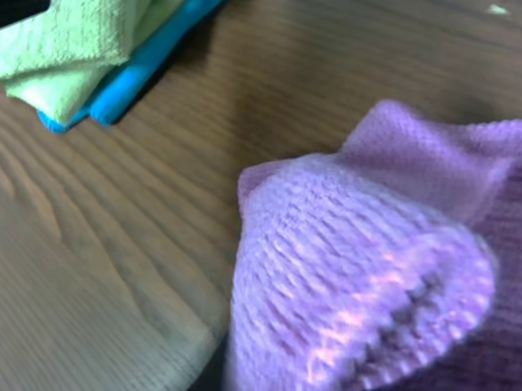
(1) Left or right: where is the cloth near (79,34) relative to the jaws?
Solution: Left.
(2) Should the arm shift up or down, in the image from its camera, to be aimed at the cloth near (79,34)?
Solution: Up.
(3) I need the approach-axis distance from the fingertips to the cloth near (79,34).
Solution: About 121 mm.
